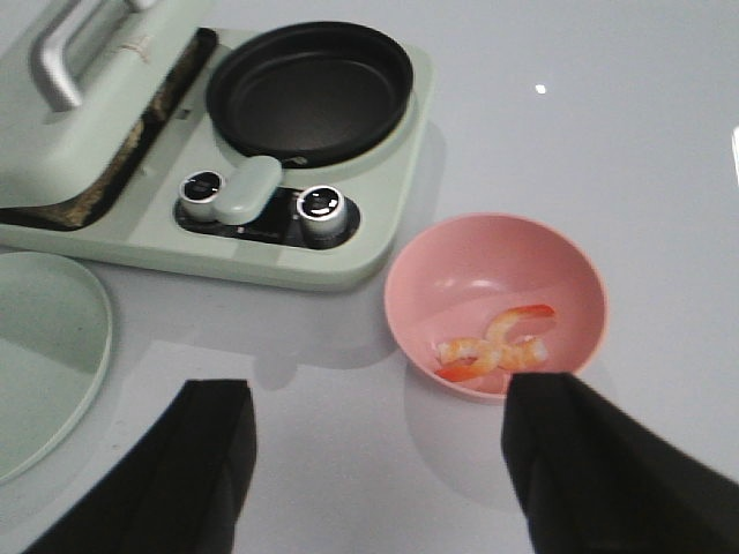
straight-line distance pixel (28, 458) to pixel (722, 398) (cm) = 43.5
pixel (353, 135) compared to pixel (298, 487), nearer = pixel (298, 487)
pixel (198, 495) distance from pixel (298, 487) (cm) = 29.2
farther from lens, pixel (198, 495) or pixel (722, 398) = pixel (722, 398)
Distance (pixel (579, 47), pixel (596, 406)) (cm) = 57.5
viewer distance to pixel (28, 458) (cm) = 35.7
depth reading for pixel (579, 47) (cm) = 58.0
